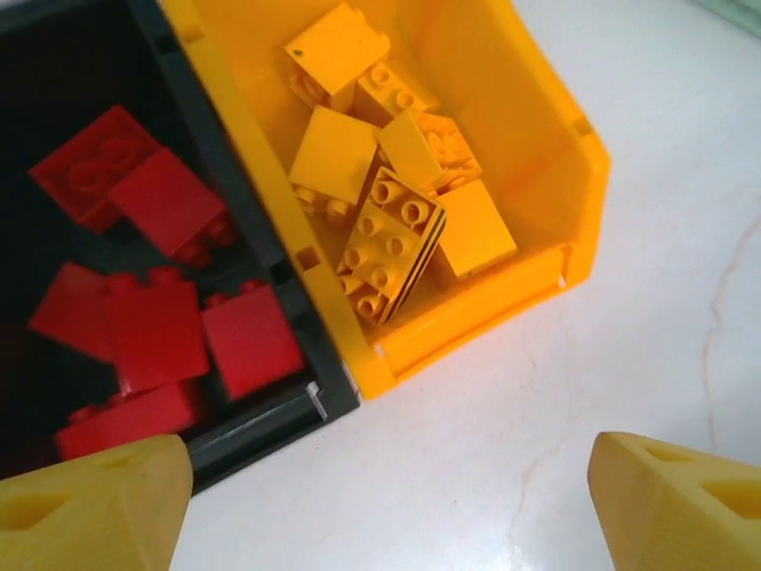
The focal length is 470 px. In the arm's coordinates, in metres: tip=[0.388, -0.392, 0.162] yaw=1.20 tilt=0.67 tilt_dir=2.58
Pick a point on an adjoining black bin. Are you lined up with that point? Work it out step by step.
Adjoining black bin: at (256, 422)
Where the gripper would land, going straight down: (348, 414)
Offset right in the image: about -0.038 m
Offset up in the image: about 0.000 m
Image right, in the arm's axes = (cos(yaw), sin(yaw)) = (cos(1.20), sin(1.20)) = (0.362, 0.932)
Image up, in the arm's axes = (-sin(yaw), cos(yaw)) = (-0.932, 0.362)
Move = offset right * image right + offset up * image up = -0.038 * (0.362, 0.932) + 0.000 * (-0.932, 0.362) = (-0.014, -0.035) m
New position = tip + move = (0.388, -0.392) + (-0.014, -0.035) = (0.374, -0.427) m
Distance to move = sqrt((-0.014)^2 + (-0.035)^2) = 0.038 m
Lined up (within 0.02 m)? 0.038 >= 0.02, so no
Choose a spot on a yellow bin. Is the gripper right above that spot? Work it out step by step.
Yellow bin: at (559, 155)
Where the gripper would land, going straight down: (348, 414)
Offset right in the image: about 0.078 m
Offset up in the image: about 0.102 m
Image right, in the arm's axes = (cos(yaw), sin(yaw)) = (cos(1.20), sin(1.20)) = (0.362, 0.932)
Image up, in the arm's axes = (-sin(yaw), cos(yaw)) = (-0.932, 0.362)
Move = offset right * image right + offset up * image up = 0.078 * (0.362, 0.932) + 0.102 * (-0.932, 0.362) = (-0.067, 0.110) m
New position = tip + move = (0.388, -0.392) + (-0.067, 0.110) = (0.321, -0.282) m
Distance to move = sqrt((-0.067)^2 + 0.110^2) = 0.129 m
Lined up (within 0.02 m)? 0.129 >= 0.02, so no
